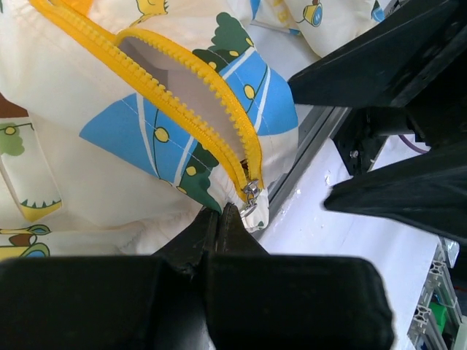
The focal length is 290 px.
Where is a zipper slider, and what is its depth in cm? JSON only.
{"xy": [252, 189], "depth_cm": 14.6}
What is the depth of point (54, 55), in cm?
11.6
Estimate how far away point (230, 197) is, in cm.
13.5
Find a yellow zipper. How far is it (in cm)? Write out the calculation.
Pixel: (95, 39)
Edge pixels: (143, 96), (187, 49)
Size in the image = √((187 − 143)² + (96 − 49)²) = 64 px
Real size ≈ 2.6 cm
Distance from the camera = focal length × real size / size in the image = 290 × 2.6 / 64 = 11.8 cm
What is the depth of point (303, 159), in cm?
34.9
